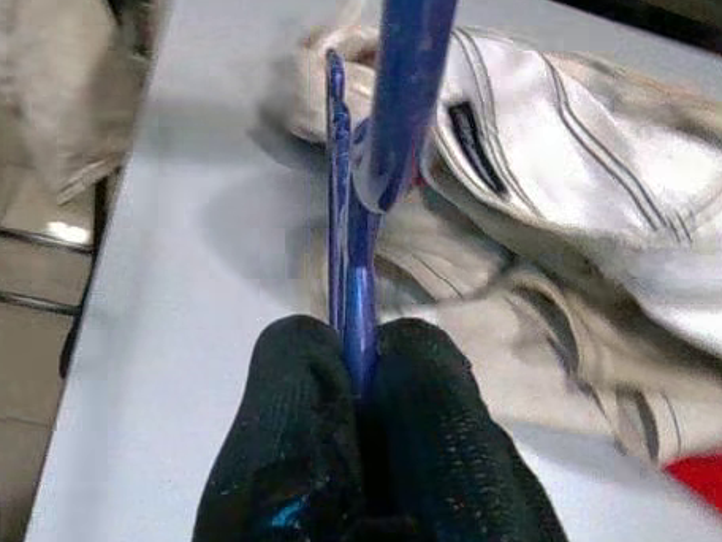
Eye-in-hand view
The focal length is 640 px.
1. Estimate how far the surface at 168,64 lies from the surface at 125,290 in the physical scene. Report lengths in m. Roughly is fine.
approximately 0.22 metres
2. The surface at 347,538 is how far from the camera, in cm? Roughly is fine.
approximately 6 centimetres
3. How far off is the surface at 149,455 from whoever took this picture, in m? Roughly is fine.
approximately 0.29 metres
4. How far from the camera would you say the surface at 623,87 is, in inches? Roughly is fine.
approximately 17 inches
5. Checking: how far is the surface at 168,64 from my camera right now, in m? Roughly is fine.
approximately 0.48 metres
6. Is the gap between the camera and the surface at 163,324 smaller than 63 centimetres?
yep
